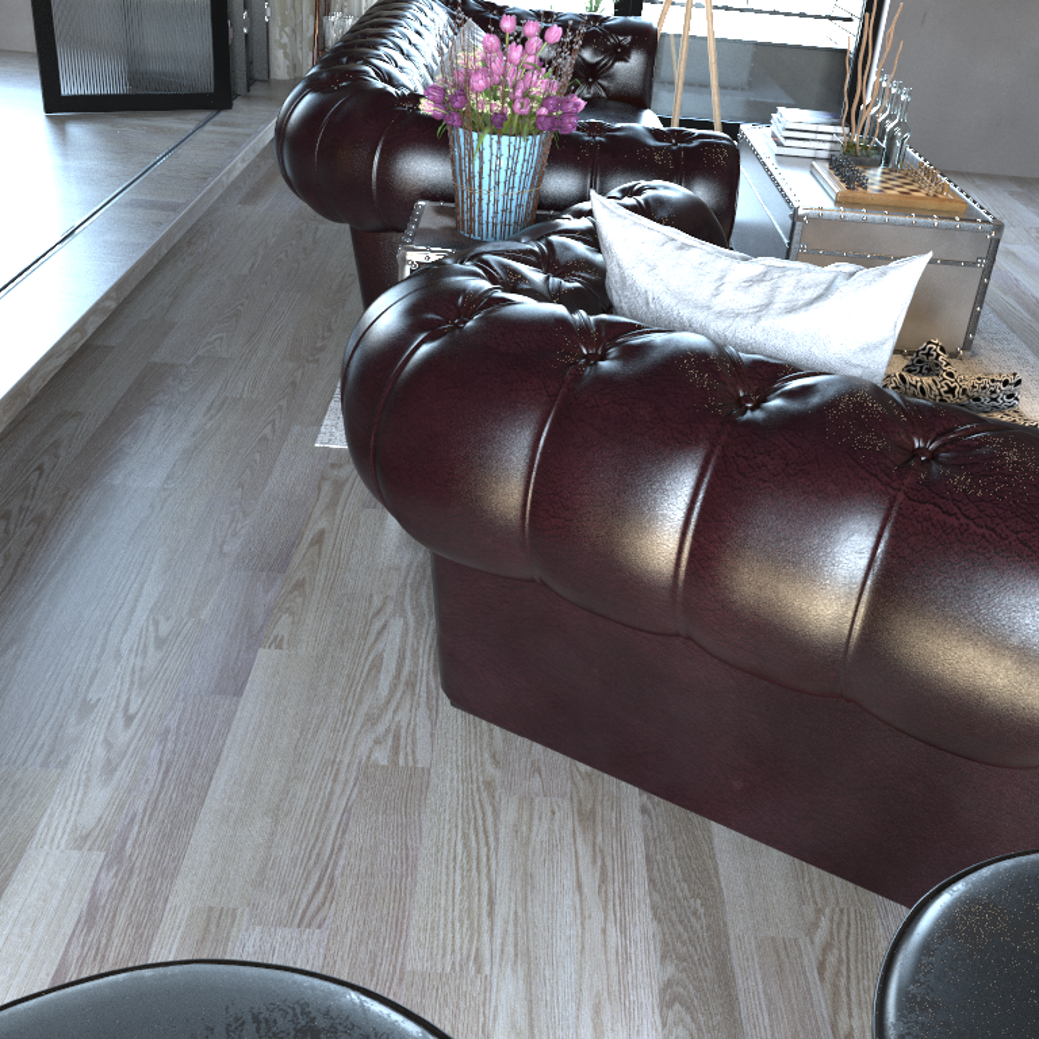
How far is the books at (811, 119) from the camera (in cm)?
447.8
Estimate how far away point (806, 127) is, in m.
4.479
